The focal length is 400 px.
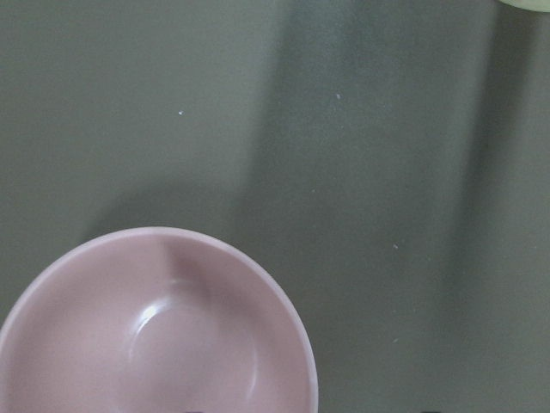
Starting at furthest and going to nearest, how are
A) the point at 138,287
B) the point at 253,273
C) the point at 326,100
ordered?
the point at 326,100 > the point at 138,287 > the point at 253,273

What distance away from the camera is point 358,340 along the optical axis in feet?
0.709

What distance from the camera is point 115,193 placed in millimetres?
225

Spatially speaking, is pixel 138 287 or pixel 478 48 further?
pixel 478 48

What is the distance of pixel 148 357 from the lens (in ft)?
0.699

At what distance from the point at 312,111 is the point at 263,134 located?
0.102 ft

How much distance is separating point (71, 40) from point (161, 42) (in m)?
0.053

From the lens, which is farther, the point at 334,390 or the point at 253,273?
the point at 334,390

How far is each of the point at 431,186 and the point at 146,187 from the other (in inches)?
6.34

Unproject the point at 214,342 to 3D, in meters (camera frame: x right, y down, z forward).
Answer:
(-0.033, 0.074, 0.215)

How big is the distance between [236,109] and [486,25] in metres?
0.155

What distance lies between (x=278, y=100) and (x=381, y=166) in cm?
7.0

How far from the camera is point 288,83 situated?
230 mm

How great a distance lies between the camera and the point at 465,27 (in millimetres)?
233

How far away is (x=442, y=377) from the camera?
0.701ft

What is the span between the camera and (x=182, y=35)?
9.18 inches

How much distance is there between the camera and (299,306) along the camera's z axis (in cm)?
21.9

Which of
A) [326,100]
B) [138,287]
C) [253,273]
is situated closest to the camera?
[253,273]

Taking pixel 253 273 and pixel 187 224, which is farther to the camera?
pixel 187 224

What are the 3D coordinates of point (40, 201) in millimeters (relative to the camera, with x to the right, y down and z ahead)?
(-133, -2, 224)

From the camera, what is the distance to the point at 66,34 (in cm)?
23.4

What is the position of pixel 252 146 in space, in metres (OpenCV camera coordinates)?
(-0.014, -0.033, 0.227)

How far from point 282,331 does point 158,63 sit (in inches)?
6.51
